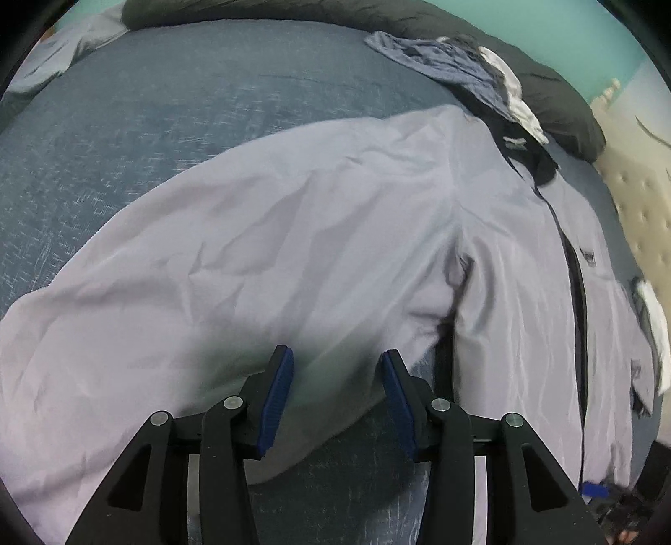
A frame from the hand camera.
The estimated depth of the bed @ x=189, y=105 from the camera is 0.17 meters.
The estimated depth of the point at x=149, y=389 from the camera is 0.09 meters.
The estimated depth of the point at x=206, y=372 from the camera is 0.10 meters.
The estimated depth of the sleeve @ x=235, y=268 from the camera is 0.12 meters.
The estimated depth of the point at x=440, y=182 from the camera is 0.17 meters.
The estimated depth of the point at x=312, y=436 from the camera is 0.10 meters.
